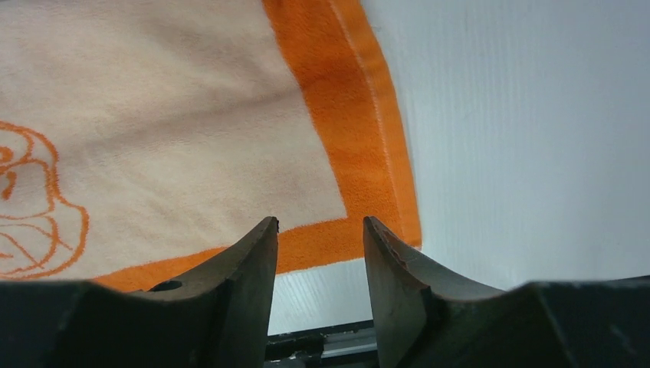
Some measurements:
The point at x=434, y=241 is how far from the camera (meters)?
Approximately 0.276 meters.
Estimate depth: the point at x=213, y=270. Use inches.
Approximately 3.4 inches.
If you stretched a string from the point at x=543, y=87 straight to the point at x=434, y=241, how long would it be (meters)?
Approximately 0.137 meters.
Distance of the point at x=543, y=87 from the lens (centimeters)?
Approximately 20.9 centimeters.
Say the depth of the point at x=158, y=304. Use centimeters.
Approximately 4.3 centimeters.
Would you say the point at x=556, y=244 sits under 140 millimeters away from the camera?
No.
